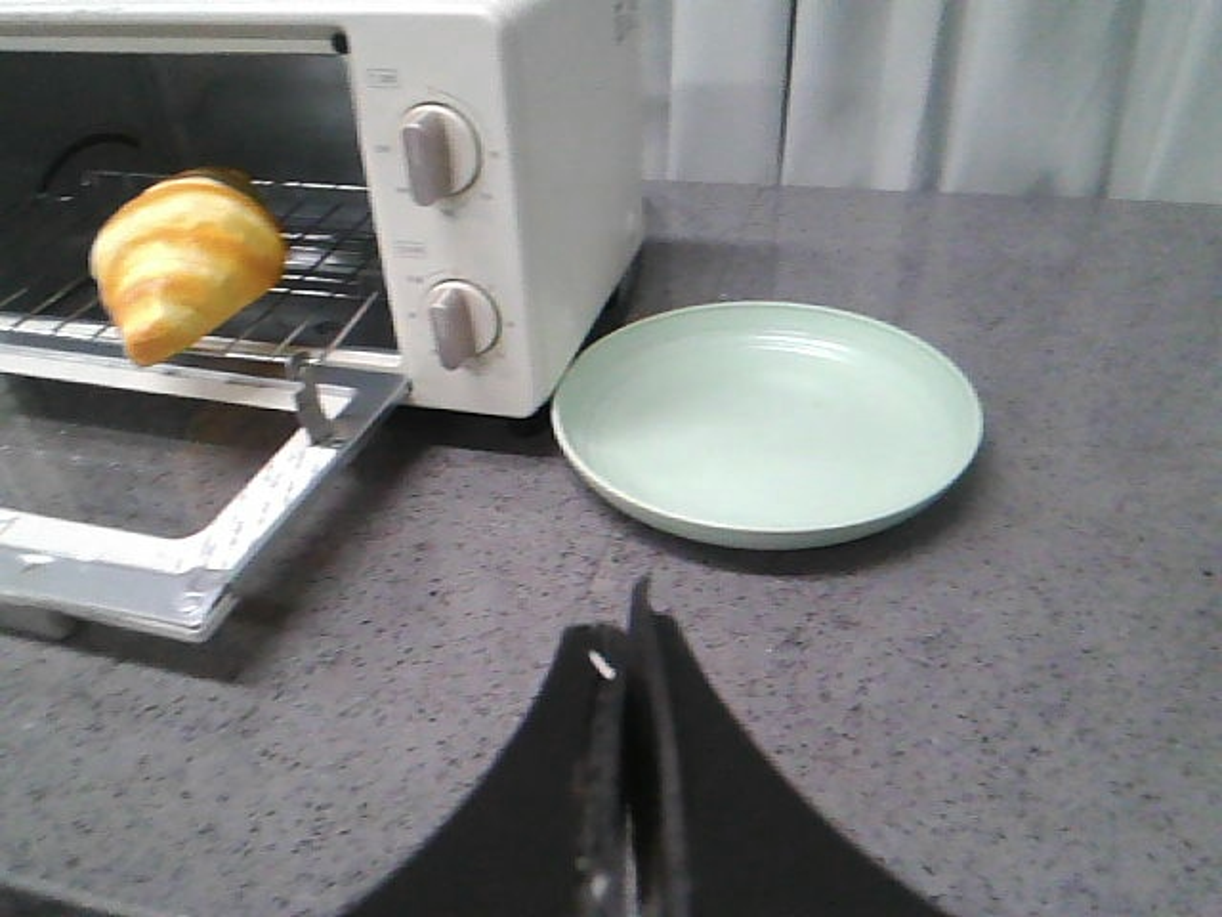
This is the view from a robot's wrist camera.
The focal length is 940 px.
How wide is the bread at (188, 253) from the gripper's point of view? Roughly is fine. Tell me briefly.
Answer: For the bread at (188, 253), the width is 8 cm.
Report the depth value at the bread at (188, 253). Roughly is fine. Tell me briefly.
Answer: The bread at (188, 253) lies at roughly 41 cm from the camera.
